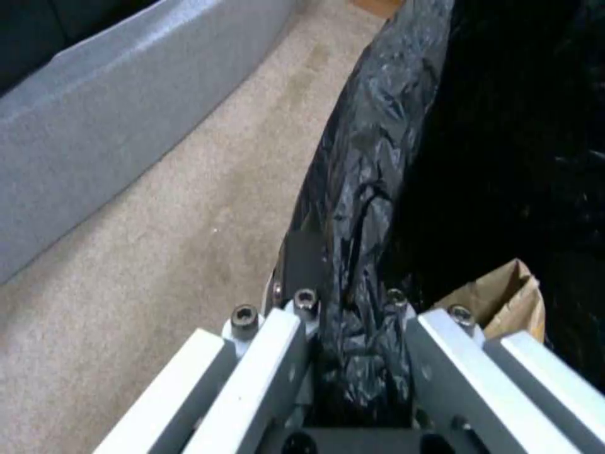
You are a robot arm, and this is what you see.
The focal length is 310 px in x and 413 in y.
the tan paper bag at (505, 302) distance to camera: 8.6 inches
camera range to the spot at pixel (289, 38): 30.5 inches
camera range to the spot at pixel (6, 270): 16.7 inches
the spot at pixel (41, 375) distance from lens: 15.4 inches
